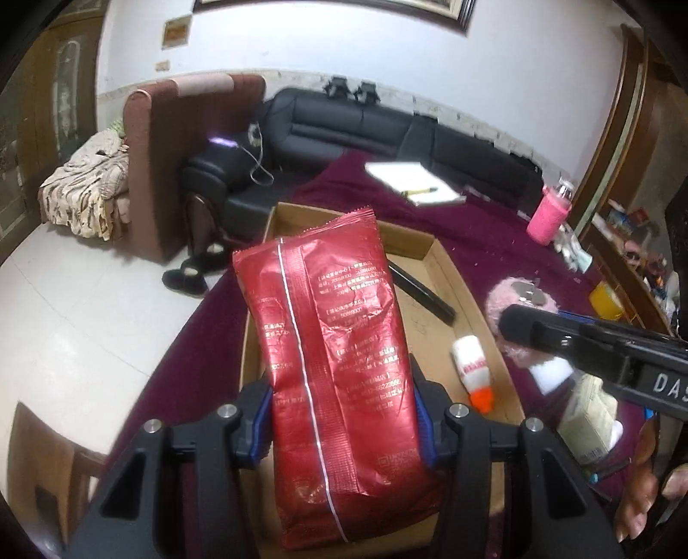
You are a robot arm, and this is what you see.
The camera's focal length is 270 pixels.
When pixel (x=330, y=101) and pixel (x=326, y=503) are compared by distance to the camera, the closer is pixel (x=326, y=503).
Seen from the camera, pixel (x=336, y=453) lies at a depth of 79 millimetres.
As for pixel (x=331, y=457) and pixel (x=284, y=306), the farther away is pixel (x=284, y=306).
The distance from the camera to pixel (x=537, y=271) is 434 millimetres.
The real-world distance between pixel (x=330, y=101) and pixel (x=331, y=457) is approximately 1609 millimetres.
